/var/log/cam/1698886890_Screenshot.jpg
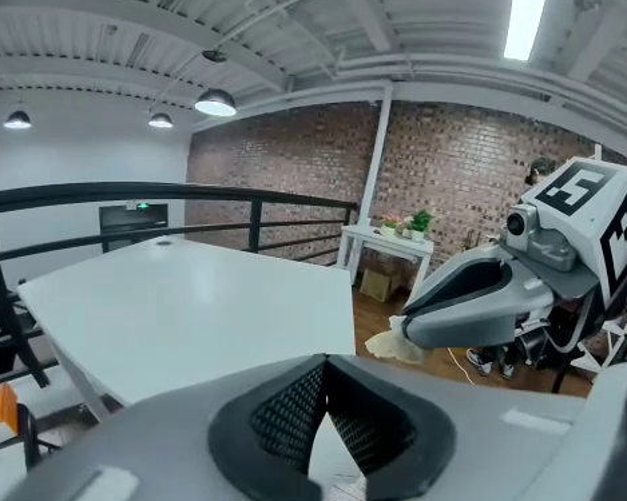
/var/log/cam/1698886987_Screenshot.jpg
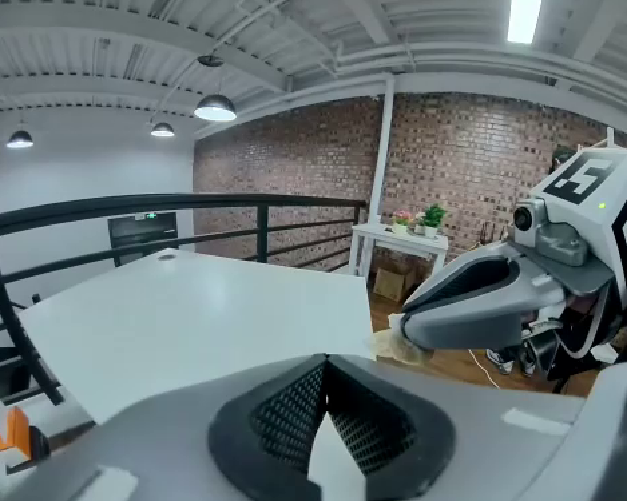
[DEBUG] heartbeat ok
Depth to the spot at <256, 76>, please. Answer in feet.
7.9
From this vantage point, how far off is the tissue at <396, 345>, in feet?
0.4
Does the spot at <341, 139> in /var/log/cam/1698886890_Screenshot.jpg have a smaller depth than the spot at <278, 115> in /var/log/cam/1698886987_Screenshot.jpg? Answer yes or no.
yes
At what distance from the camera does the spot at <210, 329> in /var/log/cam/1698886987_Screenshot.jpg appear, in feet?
1.1
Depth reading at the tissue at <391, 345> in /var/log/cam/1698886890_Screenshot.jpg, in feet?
0.5
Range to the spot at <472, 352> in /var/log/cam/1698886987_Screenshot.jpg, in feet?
4.1
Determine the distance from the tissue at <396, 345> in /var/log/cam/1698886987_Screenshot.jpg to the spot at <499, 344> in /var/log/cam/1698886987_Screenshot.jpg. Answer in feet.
0.2
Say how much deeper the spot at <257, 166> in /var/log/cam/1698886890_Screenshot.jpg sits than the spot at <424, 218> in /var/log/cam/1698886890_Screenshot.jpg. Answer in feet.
6.6
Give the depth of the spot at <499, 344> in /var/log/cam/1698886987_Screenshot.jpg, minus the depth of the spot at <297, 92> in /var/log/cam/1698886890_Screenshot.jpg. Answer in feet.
-8.6
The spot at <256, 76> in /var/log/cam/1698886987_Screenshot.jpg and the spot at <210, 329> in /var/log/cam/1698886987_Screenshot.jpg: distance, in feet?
11.3
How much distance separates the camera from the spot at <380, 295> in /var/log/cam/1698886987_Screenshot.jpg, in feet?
6.8
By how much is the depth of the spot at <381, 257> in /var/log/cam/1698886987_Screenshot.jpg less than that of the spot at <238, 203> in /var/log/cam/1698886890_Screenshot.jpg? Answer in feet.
5.0
